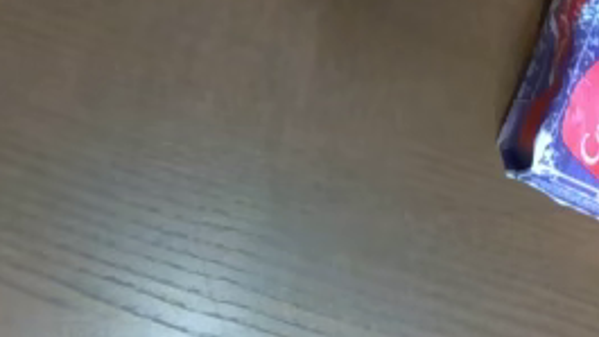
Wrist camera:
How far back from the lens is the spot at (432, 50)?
That's 0.304 m.
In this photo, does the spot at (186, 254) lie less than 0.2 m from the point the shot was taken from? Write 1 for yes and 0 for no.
0
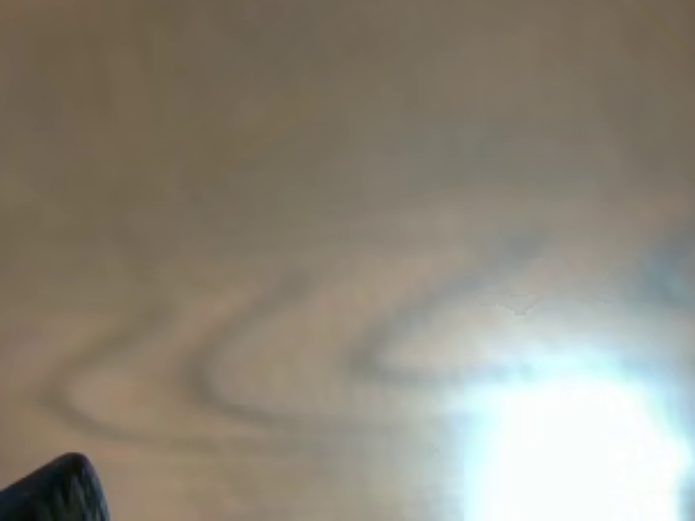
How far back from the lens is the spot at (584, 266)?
That's 0.308 m.
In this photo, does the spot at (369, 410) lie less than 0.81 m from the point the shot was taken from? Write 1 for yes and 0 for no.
1
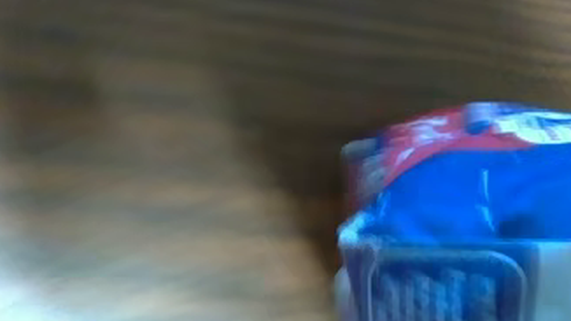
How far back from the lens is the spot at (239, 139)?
That's 0.172 m.
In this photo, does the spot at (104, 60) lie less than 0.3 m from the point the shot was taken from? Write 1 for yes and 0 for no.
1
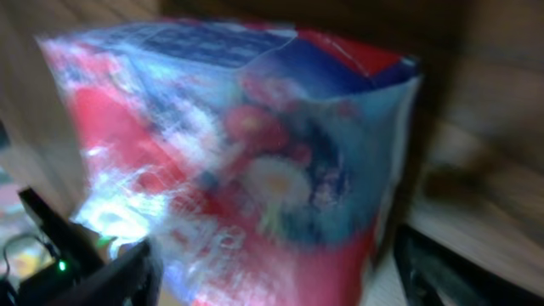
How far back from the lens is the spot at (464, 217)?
That's 0.095 m.
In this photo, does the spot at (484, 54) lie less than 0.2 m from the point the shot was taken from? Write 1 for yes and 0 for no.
1
